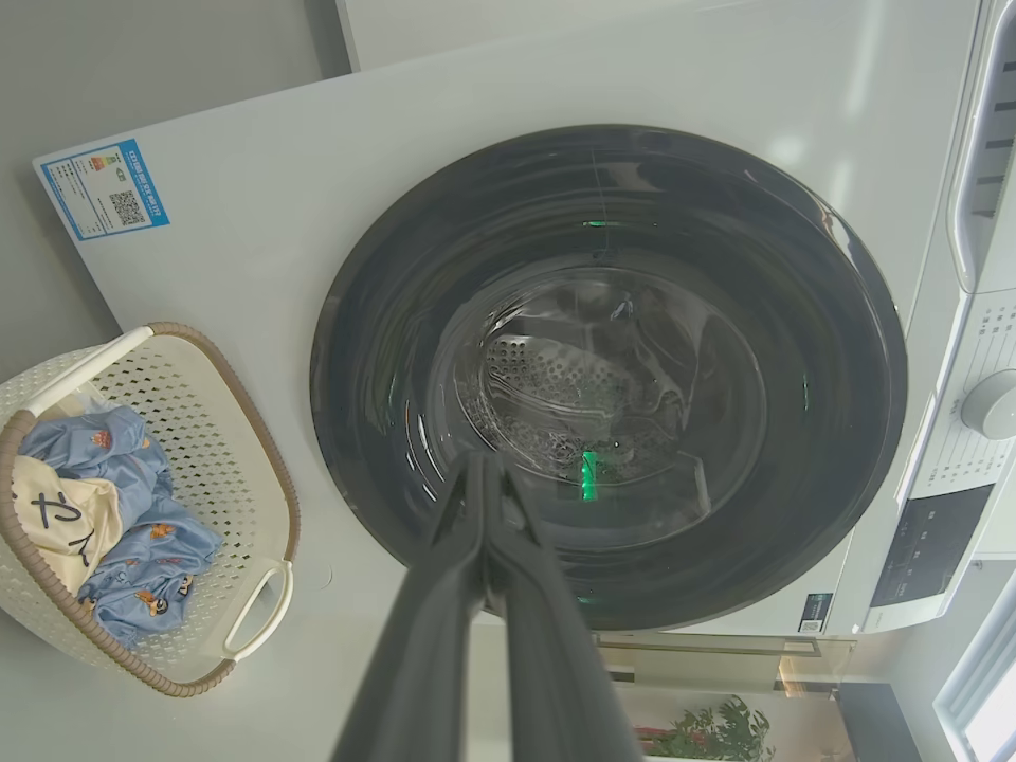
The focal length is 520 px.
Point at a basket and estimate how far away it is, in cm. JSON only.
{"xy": [159, 372], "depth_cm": 48.8}
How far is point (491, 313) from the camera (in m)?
0.47
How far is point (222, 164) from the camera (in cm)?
41.0
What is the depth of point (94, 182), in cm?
43.2
